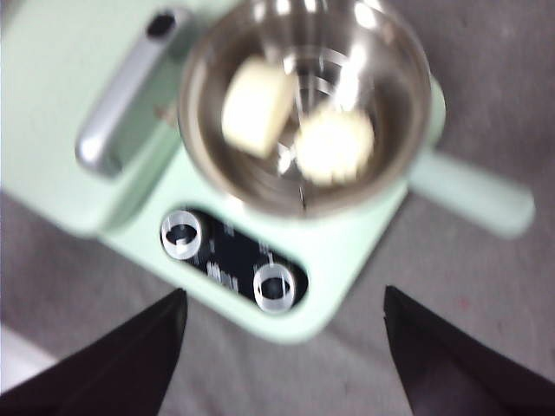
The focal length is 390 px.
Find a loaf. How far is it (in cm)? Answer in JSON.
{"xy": [257, 106], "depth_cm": 26.0}
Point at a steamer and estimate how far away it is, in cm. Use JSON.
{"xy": [305, 185], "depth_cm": 26.3}
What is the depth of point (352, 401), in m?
0.364
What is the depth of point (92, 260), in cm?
38.8
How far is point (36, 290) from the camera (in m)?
0.390
